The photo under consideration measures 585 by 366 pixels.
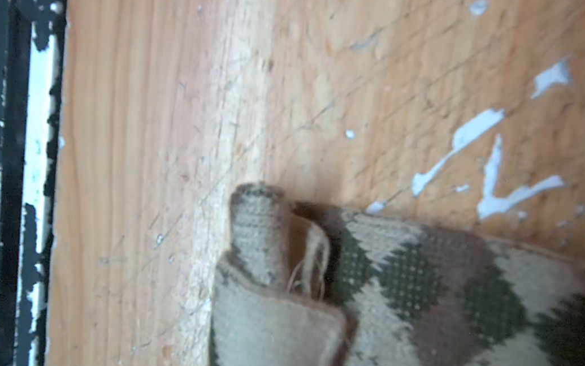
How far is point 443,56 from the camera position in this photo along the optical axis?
0.298ft

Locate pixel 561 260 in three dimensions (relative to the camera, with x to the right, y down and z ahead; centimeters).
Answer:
(5.4, 1.5, 8.3)

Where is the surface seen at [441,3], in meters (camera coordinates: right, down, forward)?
(0.032, -0.037, 0.091)

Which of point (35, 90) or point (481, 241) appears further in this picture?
point (35, 90)

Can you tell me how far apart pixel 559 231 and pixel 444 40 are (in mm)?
45

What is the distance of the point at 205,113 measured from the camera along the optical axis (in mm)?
102

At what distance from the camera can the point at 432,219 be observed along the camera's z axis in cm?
9.1

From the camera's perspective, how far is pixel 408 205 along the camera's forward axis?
0.303ft

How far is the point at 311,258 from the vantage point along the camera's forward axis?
85mm

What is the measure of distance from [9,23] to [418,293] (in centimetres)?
14.4

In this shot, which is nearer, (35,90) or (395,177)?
(395,177)

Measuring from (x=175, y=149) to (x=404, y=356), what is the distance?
0.248 ft

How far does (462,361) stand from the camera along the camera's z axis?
84mm

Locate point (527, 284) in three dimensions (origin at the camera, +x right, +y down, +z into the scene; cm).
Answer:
(4.8, 2.0, 8.3)

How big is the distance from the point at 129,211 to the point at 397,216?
0.242 feet

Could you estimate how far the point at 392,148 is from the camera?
0.305ft

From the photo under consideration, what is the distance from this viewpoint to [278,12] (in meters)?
0.098

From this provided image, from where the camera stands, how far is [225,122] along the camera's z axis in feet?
0.331

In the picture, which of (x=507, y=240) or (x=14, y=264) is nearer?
(x=507, y=240)

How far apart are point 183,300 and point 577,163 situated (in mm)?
98

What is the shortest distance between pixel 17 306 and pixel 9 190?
0.038 m
